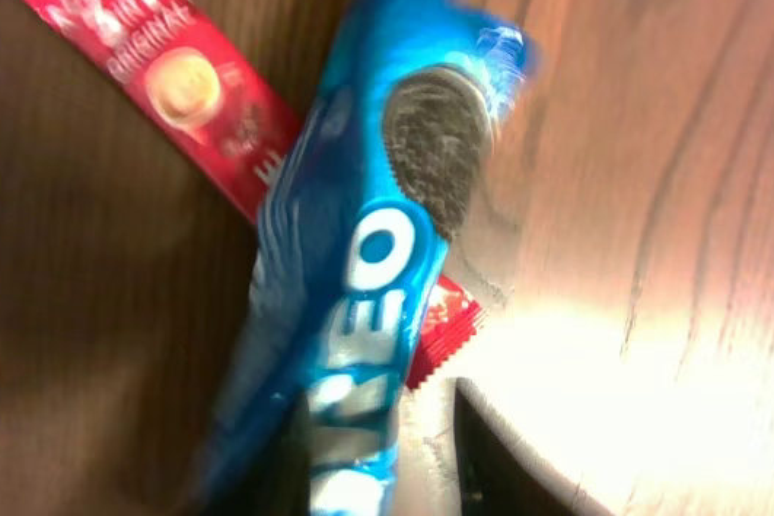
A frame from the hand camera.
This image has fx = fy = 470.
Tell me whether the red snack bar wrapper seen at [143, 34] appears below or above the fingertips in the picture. above
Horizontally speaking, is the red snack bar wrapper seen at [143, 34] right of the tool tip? no
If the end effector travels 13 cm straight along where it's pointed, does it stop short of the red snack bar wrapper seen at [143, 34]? no
